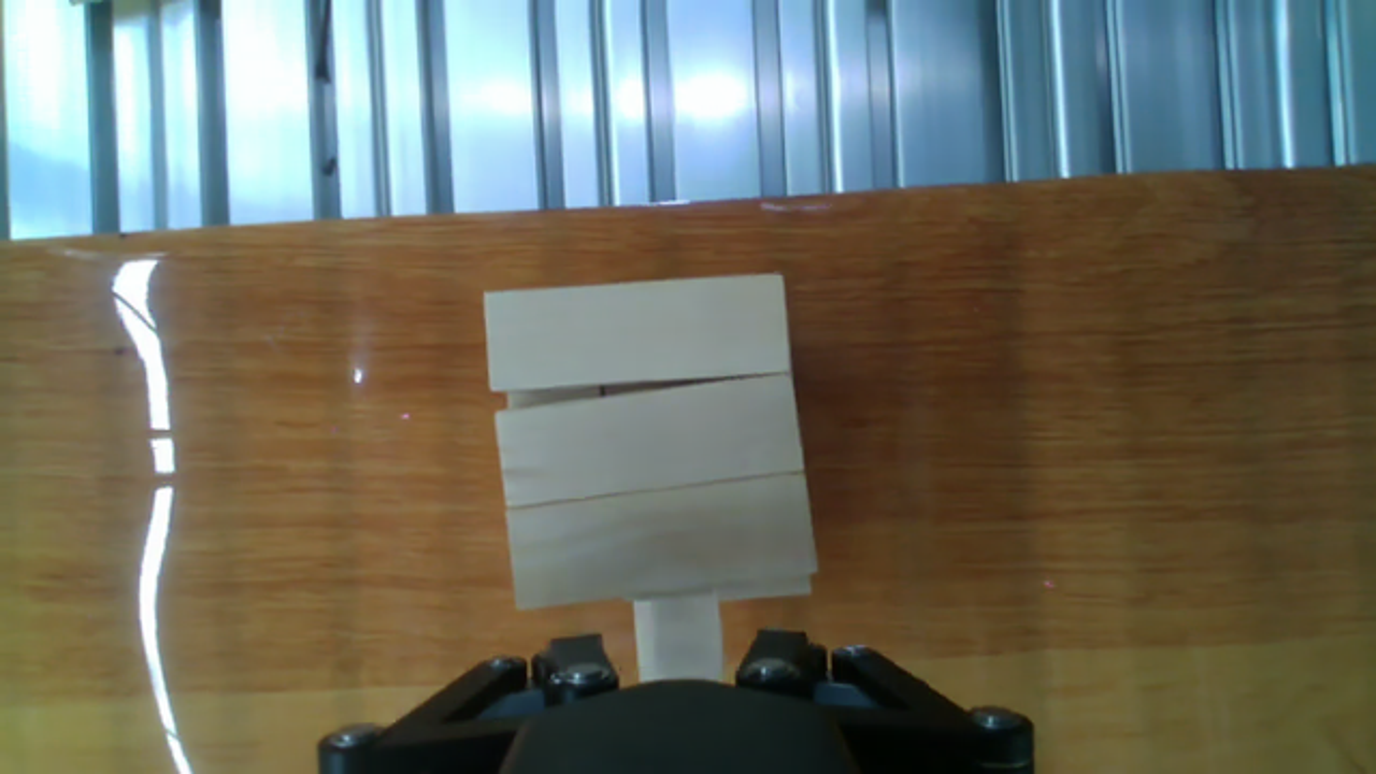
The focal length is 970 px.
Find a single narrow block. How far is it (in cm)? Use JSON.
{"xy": [678, 641], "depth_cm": 28.2}
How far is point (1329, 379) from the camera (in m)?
0.339
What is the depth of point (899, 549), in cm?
33.9
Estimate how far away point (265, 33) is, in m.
0.349
